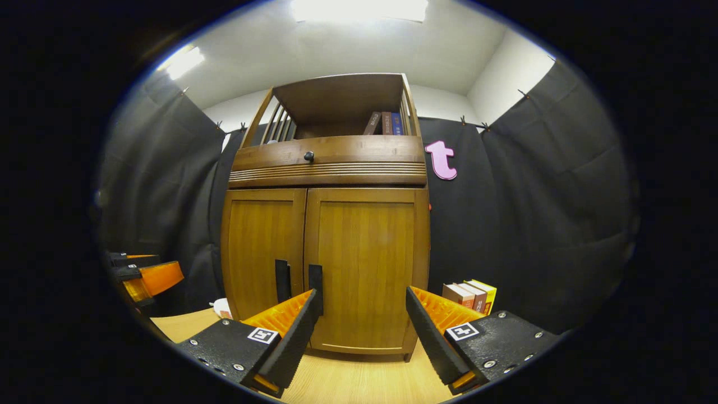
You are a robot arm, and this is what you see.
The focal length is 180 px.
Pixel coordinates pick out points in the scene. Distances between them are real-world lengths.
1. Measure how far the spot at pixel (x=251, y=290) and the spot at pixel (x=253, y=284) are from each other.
2.9 cm
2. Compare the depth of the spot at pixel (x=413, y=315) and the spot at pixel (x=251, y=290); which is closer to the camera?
the spot at pixel (x=413, y=315)
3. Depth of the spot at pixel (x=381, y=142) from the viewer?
45.5 cm
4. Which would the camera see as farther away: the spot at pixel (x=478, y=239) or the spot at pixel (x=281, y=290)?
the spot at pixel (x=478, y=239)
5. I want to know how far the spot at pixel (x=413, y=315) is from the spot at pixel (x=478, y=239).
98.9 cm
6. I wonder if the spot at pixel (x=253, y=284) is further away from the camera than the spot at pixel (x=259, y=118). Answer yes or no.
no
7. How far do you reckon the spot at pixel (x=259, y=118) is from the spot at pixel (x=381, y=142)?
54.2 cm
